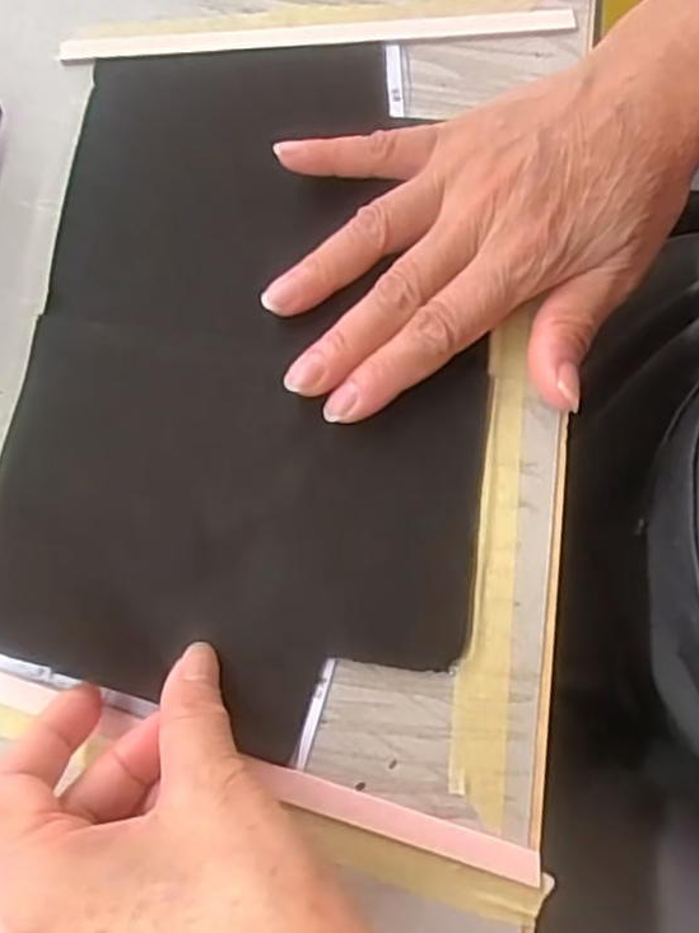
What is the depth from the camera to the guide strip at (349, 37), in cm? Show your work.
Opposite edges: (59, 52), (574, 21)
Physical size across the view: about 22.1 cm
Size in pixels = sqrt((574 - 59)^2 + (52 - 21)^2) = 516 px
Focal length: about 820 px
Depth = focal length * physical size / size in pixels = 820 * 22.1 / 516 = 35.1 cm
